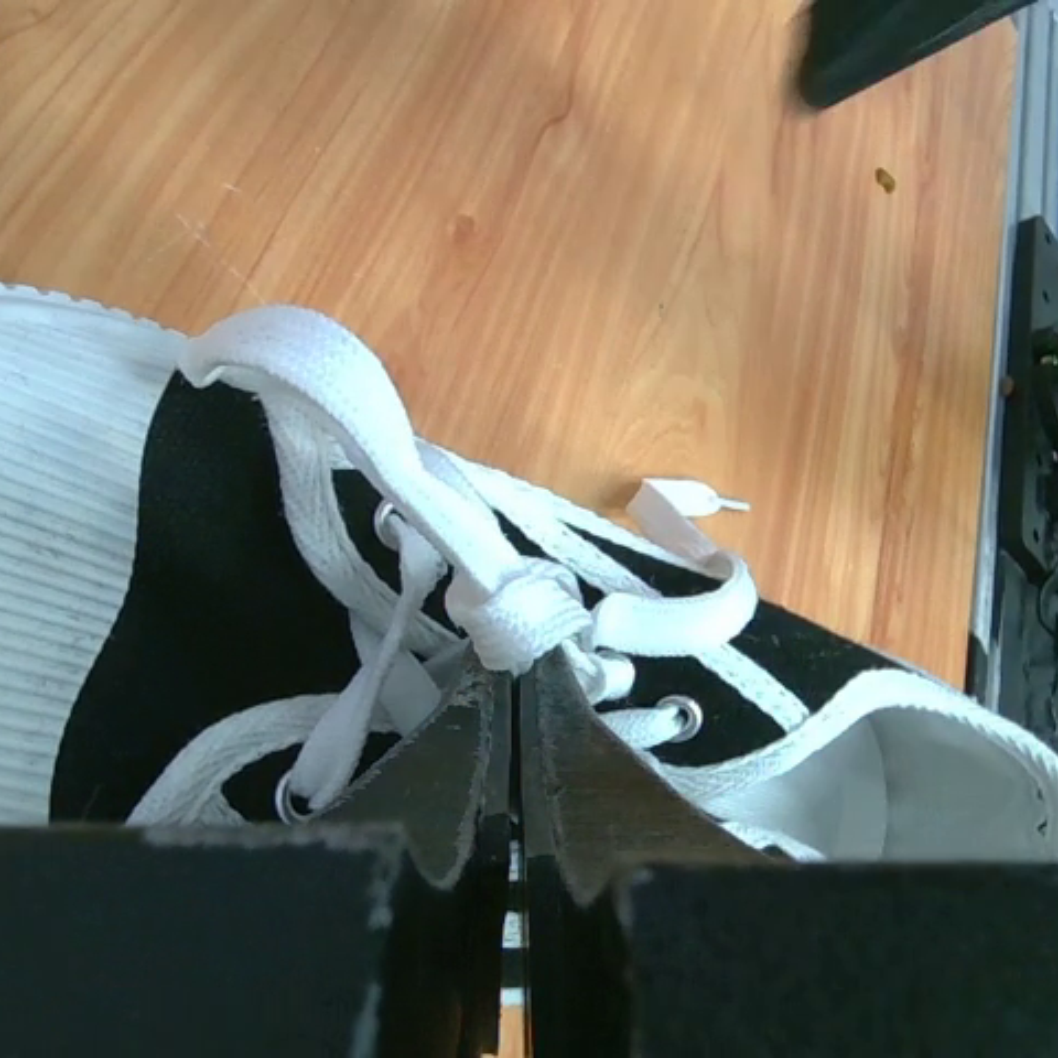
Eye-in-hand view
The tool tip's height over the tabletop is 0.05 m.
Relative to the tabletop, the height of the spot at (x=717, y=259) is 0.00 m.
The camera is 0.16 m above the tabletop.
